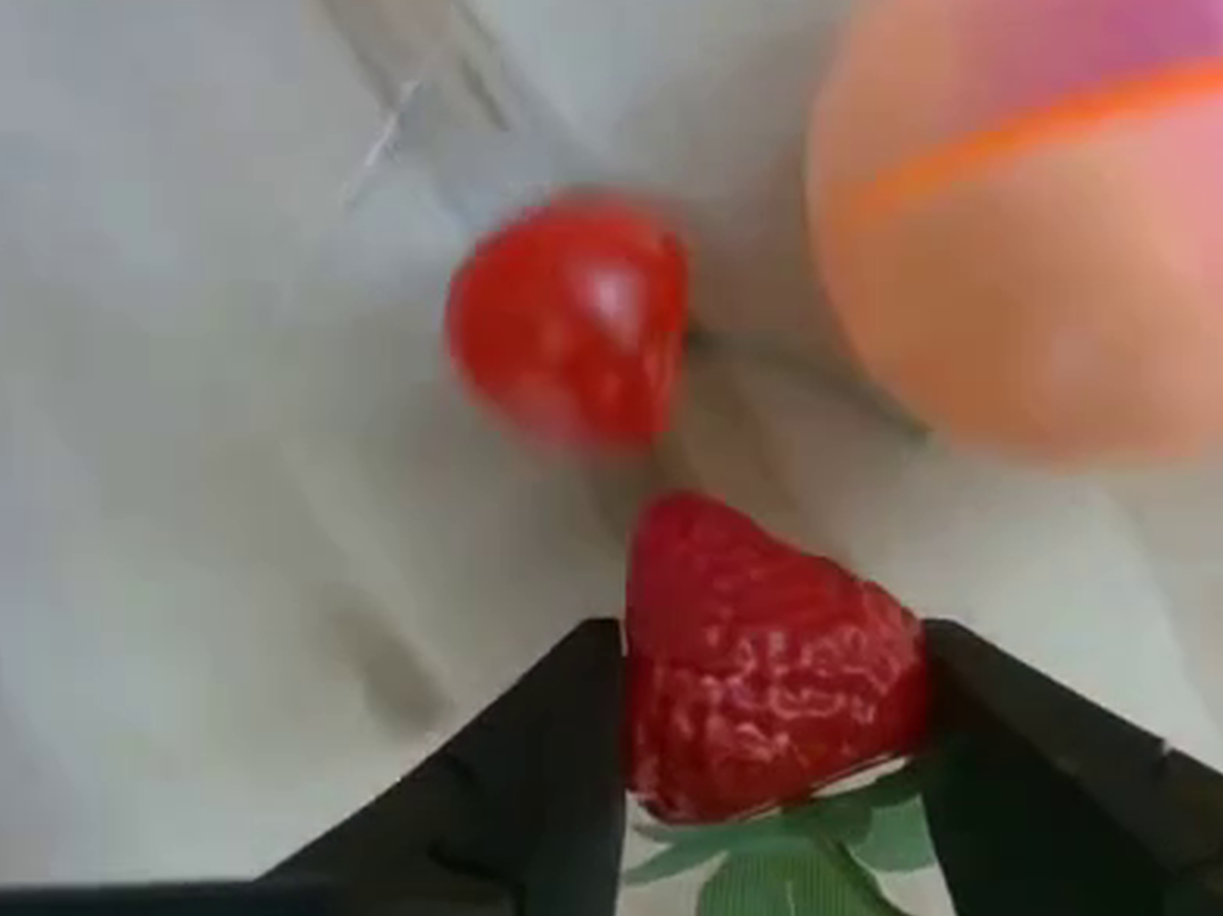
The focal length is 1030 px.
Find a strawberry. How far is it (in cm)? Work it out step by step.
Location: (774, 645)
Endpoints: (627, 658), (921, 658)
Span in pixels = 921 - 627 = 294 px
Physical span ~ 2.9 cm
Depth = focal length * physical span / span in pixels = 1030 * 2.9 / 294 = 10.2 cm
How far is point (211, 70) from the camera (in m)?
0.112
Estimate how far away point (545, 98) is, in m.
0.112
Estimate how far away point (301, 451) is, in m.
0.126
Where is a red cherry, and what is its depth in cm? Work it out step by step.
Location: (564, 317)
Endpoints: (567, 198), (567, 442)
Span in pixels = 442 - 198 = 244 px
Physical span ~ 2.6 cm
Depth = focal length * physical span / span in pixels = 1030 * 2.6 / 244 = 11.0 cm
